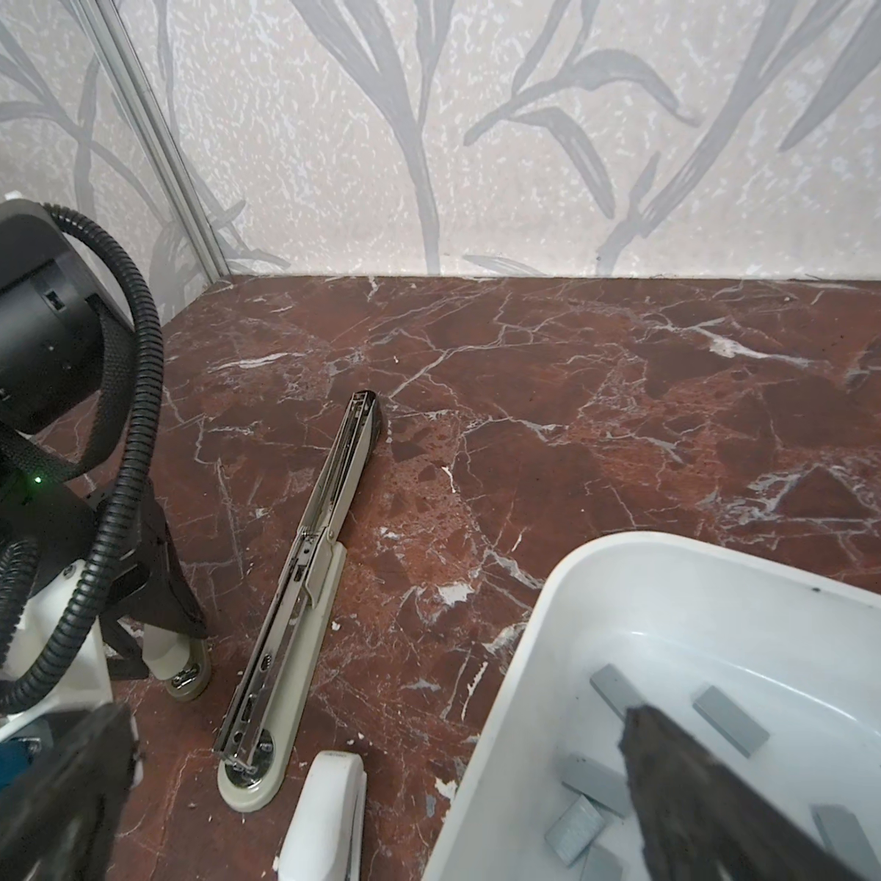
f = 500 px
**Question:** In the picture, if the opened stapler slid a little to the left, would the sideways gap between the opened stapler and the staples widen? Return JSON.
**Answer:** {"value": "yes"}

**Question:** If the robot's rightward approach in the camera view was meant to end in line with the staples, which error did it make, stopped short or overshot? Return JSON.
**Answer:** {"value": "stopped short"}

**Question:** If a plan requires the opened stapler to be left of the gripper in the camera view, is that requirement met? Return JSON.
**Answer:** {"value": "yes"}

